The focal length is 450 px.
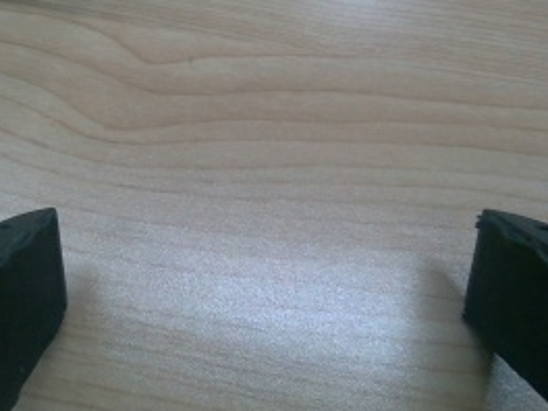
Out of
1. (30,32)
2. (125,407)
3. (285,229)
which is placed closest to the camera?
(125,407)

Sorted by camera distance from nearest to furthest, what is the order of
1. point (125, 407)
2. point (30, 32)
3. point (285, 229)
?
point (125, 407) → point (285, 229) → point (30, 32)

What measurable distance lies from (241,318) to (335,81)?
7.3cm

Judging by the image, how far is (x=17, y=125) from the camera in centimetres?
11.6

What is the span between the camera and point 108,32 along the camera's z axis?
0.135 meters

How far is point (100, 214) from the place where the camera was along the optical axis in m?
0.107

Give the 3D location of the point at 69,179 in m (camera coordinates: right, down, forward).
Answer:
(-0.052, -0.007, 0.110)

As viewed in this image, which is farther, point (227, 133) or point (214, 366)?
point (227, 133)

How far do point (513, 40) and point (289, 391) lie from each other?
124mm

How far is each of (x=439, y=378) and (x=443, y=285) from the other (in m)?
0.021

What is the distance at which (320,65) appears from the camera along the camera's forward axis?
0.135 metres

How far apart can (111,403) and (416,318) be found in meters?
0.067

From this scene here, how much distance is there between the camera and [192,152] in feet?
0.385

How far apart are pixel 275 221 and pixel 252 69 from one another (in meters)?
0.049

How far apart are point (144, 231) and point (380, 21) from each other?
9.9 cm

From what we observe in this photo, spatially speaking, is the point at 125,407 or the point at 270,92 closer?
the point at 125,407

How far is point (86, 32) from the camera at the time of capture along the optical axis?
134 millimetres

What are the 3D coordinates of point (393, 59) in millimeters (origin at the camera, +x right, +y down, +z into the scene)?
(35, -44, 139)

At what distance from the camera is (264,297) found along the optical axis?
102 millimetres

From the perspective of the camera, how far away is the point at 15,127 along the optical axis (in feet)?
0.380

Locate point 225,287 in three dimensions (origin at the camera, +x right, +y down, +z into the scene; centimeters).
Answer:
(-1.1, 1.9, 10.2)

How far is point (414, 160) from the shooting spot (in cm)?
12.2
